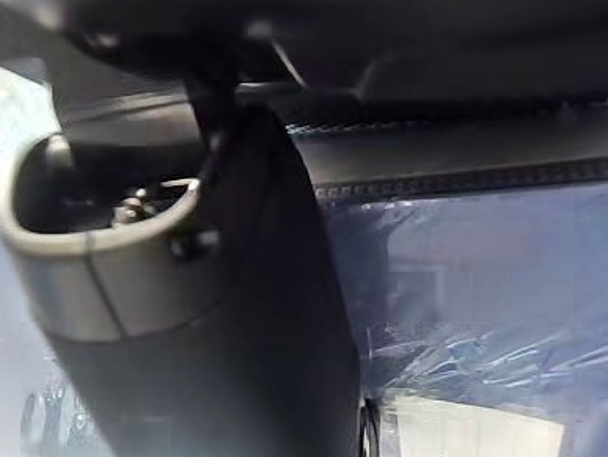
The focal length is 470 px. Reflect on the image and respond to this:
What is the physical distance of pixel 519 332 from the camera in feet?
0.276

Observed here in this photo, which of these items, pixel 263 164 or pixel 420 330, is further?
pixel 420 330

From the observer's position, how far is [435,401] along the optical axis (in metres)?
0.100

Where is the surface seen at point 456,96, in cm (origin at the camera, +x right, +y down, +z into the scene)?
(2.2, -1.9, 6.6)

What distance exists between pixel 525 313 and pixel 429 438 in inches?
1.80

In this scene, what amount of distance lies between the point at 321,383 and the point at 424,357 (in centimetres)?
3.8

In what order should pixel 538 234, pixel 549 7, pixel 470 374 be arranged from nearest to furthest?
pixel 549 7
pixel 538 234
pixel 470 374

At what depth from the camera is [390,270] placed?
0.273 ft

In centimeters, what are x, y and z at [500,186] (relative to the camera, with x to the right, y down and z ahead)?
(3.1, -0.7, 7.1)

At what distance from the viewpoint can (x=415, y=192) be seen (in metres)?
0.076

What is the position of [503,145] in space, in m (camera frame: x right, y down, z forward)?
(0.033, -0.014, 0.076)

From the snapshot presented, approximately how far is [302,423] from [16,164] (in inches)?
1.74

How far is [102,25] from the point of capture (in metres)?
0.051

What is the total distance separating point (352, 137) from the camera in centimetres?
8.6

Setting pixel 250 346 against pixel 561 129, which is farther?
pixel 561 129

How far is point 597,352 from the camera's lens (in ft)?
0.271

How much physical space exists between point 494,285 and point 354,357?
0.091ft

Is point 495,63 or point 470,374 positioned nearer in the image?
point 495,63

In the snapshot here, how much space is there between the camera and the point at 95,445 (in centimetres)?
15.7

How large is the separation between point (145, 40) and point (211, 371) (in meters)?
0.035

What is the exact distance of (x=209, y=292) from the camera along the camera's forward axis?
0.050 m

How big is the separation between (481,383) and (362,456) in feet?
0.094

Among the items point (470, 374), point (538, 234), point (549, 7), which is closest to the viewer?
point (549, 7)
